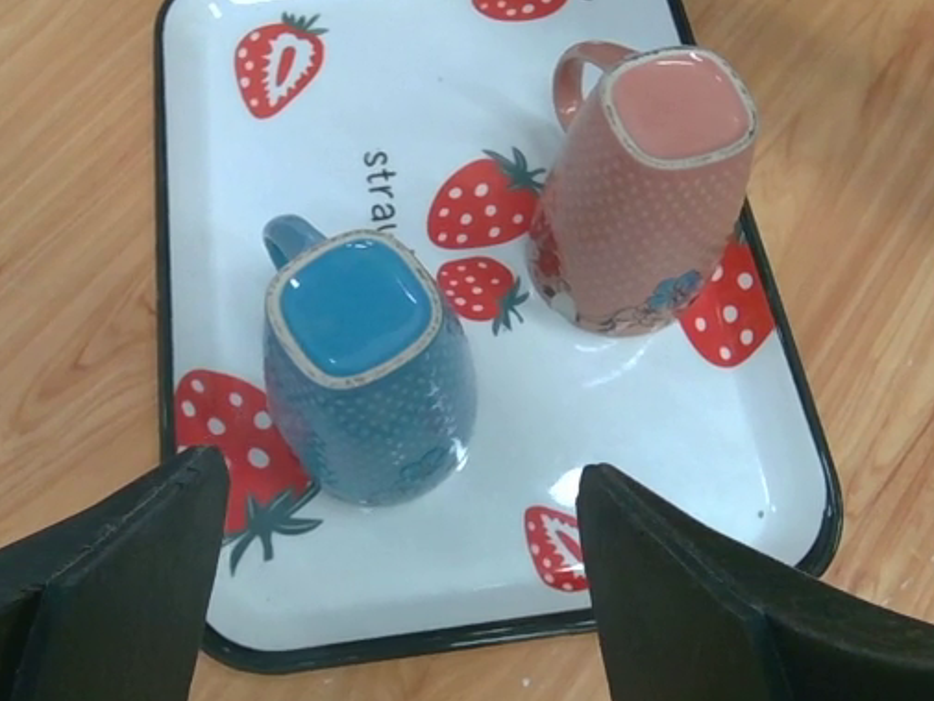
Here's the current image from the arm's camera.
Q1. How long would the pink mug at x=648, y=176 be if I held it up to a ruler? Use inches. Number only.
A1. 4.5

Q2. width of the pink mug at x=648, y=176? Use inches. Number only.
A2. 2.7

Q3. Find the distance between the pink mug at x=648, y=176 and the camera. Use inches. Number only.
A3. 10.4

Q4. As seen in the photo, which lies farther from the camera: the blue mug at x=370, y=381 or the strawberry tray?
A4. strawberry tray

